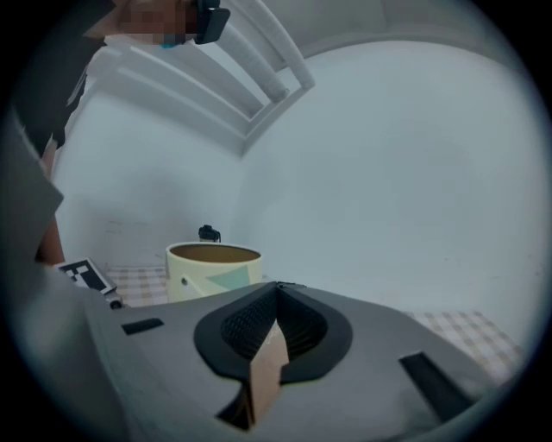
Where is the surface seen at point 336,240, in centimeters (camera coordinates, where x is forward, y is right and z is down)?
(44.5, 22.1, 8.3)

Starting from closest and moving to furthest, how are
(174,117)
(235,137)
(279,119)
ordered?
(174,117) < (279,119) < (235,137)

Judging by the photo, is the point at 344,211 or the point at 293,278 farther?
the point at 293,278

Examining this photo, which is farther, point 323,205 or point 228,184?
point 228,184

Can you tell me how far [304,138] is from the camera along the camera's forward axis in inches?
22.66

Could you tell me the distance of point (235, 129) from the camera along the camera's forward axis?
806 millimetres

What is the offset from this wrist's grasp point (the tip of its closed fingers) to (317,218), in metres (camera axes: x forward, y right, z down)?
(0.391, 0.170, -0.048)

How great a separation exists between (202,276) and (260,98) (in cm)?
113.6

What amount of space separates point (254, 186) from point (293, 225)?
0.34m

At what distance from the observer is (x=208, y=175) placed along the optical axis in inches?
26.83

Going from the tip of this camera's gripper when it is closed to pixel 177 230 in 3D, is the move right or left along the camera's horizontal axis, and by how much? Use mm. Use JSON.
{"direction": "left", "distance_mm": 483}

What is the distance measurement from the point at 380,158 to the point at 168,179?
913 mm

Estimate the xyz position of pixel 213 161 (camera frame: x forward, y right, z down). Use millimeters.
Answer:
(699, -375, -339)

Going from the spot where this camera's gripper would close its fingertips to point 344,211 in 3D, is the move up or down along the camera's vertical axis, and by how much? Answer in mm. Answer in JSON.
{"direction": "up", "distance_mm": 74}

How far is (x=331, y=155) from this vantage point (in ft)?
1.61

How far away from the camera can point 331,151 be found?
1.614 feet

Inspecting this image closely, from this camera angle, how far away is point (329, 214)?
1.554ft

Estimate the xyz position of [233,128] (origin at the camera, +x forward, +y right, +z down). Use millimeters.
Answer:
(791, -304, -633)

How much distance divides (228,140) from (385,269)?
3.486 feet

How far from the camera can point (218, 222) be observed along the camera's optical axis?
2.432ft

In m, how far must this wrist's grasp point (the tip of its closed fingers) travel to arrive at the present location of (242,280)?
0.09

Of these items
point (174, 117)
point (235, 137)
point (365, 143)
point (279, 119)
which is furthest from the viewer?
point (235, 137)

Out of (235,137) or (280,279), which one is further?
(235,137)

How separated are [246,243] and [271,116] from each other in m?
0.84

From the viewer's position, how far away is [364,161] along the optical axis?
0.41 metres

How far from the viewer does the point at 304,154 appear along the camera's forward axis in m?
0.57

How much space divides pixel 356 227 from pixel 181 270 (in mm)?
486
